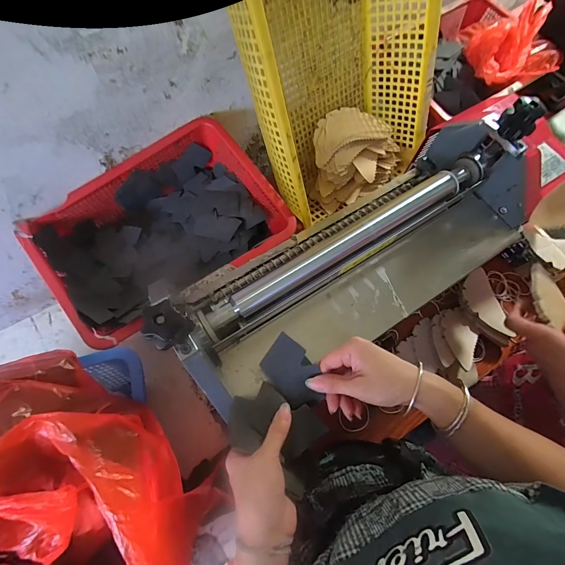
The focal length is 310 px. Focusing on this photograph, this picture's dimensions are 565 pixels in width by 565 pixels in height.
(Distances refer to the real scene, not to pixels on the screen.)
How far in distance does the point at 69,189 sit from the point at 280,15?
456mm

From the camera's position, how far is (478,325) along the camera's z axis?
618 millimetres

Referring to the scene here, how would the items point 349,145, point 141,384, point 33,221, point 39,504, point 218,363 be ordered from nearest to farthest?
point 39,504, point 218,363, point 141,384, point 33,221, point 349,145

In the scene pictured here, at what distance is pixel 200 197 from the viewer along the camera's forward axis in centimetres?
61.5

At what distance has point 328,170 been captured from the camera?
662 millimetres

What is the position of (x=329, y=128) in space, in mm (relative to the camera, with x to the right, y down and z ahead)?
(96, -318, 641)

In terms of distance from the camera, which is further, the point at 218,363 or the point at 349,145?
the point at 349,145

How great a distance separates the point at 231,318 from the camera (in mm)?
386

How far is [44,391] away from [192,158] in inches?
18.90

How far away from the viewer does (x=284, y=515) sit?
0.288m

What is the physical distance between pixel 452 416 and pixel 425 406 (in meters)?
0.026

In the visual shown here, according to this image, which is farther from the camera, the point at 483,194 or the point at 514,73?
the point at 514,73

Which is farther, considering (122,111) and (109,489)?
(122,111)

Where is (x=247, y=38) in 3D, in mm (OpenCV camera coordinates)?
(-48, -338, 430)

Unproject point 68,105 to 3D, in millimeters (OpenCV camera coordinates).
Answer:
(-305, -254, 443)

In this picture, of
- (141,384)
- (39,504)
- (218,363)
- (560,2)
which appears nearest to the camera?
(39,504)

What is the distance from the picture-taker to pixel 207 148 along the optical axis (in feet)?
2.109

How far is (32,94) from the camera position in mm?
408

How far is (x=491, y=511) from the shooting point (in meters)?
0.207

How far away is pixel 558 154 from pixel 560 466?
55.5 cm

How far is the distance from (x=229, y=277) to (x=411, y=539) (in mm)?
381

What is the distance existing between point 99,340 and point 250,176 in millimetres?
380

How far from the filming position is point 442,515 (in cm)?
21.7
